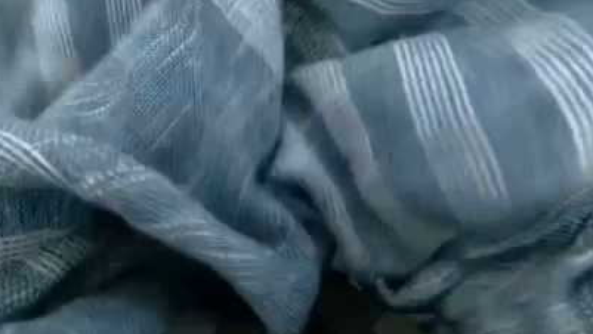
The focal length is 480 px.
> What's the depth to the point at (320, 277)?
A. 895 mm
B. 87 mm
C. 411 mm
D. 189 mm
B
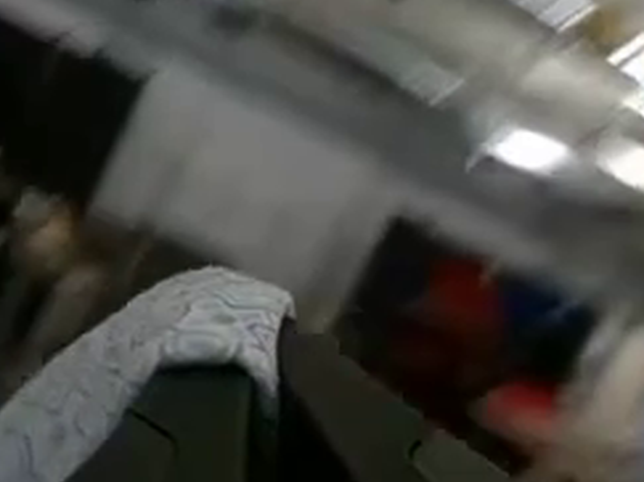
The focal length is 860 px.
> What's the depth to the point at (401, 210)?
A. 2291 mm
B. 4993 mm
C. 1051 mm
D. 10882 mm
B
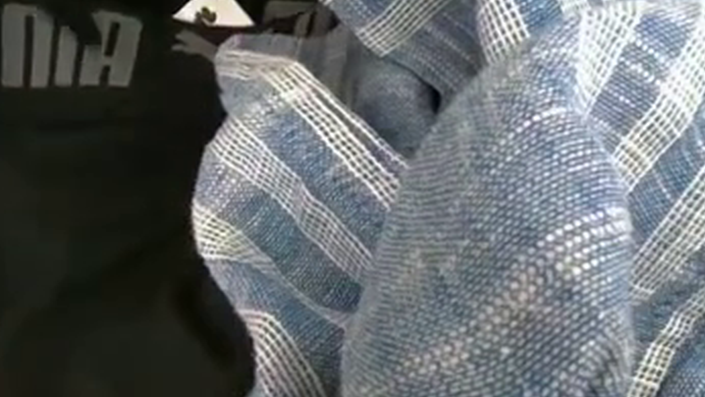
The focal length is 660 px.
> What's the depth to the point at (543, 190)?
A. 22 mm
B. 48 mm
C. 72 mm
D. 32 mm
C
